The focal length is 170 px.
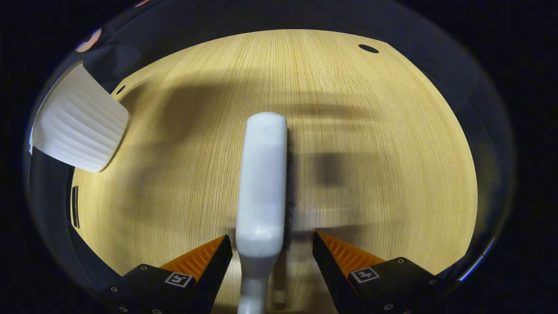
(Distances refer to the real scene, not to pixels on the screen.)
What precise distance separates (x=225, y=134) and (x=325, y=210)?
149 millimetres

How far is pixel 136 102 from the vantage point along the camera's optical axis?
0.258m

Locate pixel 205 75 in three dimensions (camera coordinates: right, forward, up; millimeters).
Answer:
(-135, 255, 180)

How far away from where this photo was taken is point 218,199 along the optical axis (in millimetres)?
158

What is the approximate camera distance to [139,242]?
0.438 feet

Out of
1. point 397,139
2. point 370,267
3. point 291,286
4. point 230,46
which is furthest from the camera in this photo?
point 230,46

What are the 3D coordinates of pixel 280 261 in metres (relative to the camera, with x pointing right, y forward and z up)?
(0.004, 0.128, -0.114)

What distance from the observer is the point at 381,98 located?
204 millimetres

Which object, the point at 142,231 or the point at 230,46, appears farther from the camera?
the point at 230,46

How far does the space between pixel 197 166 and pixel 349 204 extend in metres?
0.176

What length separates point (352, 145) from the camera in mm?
174

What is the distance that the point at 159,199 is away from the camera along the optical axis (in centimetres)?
16.0

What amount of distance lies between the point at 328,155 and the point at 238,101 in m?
0.145

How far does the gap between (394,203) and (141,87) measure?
58.8 centimetres

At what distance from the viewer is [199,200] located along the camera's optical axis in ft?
0.520

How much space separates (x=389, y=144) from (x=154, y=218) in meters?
0.315

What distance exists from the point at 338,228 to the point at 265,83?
23.4cm

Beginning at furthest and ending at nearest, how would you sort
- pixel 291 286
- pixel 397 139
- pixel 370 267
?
1. pixel 397 139
2. pixel 291 286
3. pixel 370 267

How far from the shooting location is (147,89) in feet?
0.900

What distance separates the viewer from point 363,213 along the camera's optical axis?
0.142 metres

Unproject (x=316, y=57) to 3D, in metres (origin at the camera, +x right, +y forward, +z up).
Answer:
(0.077, 0.256, 0.219)

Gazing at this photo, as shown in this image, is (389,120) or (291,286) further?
(389,120)

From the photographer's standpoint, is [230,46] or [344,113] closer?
[344,113]
